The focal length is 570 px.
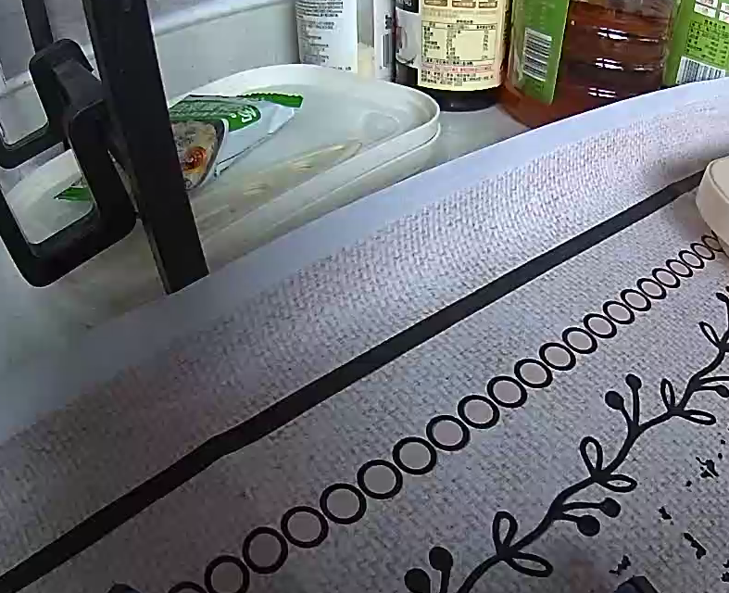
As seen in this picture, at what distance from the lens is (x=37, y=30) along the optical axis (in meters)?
0.23

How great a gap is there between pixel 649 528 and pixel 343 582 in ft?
0.24

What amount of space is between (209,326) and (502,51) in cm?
22.5

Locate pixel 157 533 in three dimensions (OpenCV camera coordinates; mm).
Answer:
(-50, 54, 120)

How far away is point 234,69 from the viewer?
0.32m

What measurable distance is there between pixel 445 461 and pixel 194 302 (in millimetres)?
72

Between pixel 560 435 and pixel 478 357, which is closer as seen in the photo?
pixel 560 435

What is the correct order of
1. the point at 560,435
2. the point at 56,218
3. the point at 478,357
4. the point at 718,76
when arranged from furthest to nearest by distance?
the point at 718,76
the point at 56,218
the point at 478,357
the point at 560,435

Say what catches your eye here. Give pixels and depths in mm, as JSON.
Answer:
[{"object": "white tray", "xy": [378, 127], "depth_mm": 240}, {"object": "green wrapper", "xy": [230, 119], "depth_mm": 208}]

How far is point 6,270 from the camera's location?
0.21 m

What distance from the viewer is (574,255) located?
19.5 centimetres

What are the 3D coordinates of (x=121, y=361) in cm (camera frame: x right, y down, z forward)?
(-5.9, 1.4, 12.9)

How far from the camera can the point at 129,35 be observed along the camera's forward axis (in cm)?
9.2

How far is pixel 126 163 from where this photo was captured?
0.11m

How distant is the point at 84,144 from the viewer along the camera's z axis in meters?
0.14

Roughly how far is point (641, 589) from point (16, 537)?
0.485ft

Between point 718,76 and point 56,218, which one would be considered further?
point 718,76

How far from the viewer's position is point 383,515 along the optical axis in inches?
4.81
